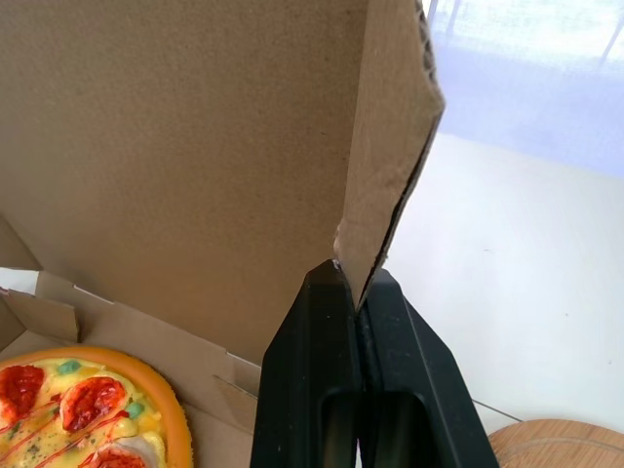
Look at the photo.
> Taking depth into account, what's the distance between pixel (x=175, y=80) and pixel (x=45, y=146)?
A: 13.0 centimetres
B: 8.9 centimetres
B
> Guess how far pixel (x=213, y=278) is from the lens.
A: 68.9 centimetres
B: 35.3 centimetres
C: 18.1 centimetres
C
> Is the gap between the camera and pixel (x=175, y=80) smaller than 5 centimetres?
A: Yes
B: No
B
> How far are pixel (x=213, y=278) and pixel (x=310, y=73) from each other?
A: 19.2 centimetres
B: 11.7 centimetres
C: 7.2 centimetres
B
> Straight-line distance, pixel (x=194, y=60) to pixel (x=164, y=52)? Measure in centimeters.
1.0 centimetres
